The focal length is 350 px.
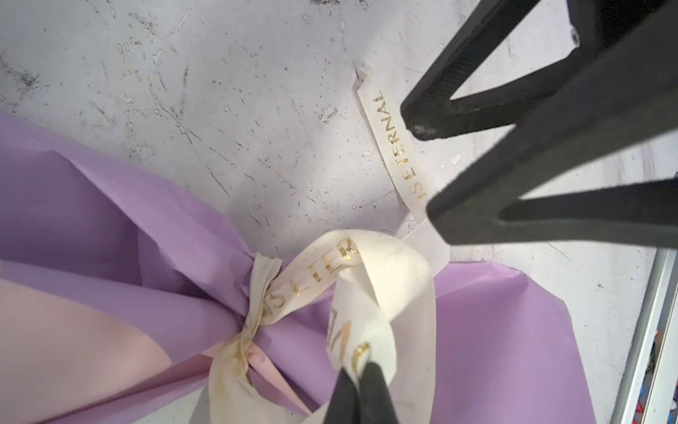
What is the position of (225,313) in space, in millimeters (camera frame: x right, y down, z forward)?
(-47, 39, 158)

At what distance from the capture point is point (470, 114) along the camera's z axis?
11.2 centimetres

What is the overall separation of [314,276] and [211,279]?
4.2cm

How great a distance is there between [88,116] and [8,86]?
4.6 cm

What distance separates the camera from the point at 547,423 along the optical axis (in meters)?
0.152

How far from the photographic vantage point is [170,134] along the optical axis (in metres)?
0.229

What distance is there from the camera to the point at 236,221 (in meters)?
0.231

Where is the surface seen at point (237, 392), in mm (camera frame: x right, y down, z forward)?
(-38, 63, 142)

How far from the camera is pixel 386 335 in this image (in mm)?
96

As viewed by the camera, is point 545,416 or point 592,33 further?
point 545,416

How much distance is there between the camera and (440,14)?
0.258 meters

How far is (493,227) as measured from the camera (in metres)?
0.086

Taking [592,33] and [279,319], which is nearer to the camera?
[592,33]

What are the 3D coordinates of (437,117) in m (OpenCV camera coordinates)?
(0.032, -0.029, 0.113)

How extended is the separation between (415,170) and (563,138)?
0.187 m

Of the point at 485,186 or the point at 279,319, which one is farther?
the point at 279,319

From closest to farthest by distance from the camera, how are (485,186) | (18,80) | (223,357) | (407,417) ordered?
(485,186) → (407,417) → (223,357) → (18,80)

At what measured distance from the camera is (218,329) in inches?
5.98

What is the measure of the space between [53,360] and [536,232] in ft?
0.552

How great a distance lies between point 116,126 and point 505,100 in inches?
8.79

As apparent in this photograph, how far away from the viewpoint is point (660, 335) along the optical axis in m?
0.273

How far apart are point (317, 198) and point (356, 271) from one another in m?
0.097

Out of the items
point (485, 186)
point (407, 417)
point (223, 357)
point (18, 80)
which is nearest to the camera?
point (485, 186)
